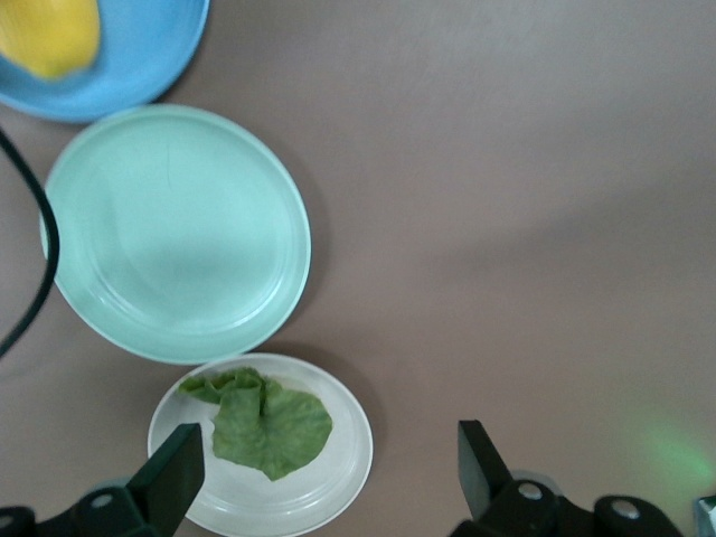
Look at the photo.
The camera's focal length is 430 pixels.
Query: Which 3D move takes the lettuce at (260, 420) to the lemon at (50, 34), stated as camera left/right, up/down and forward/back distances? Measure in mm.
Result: left by 116 mm, up by 287 mm, back by 95 mm
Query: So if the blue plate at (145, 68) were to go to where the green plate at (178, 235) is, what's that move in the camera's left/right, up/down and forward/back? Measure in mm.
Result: right by 6 mm, down by 114 mm, forward by 41 mm
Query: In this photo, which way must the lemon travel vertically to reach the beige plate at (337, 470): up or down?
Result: down
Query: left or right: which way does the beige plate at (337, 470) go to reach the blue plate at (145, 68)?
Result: left
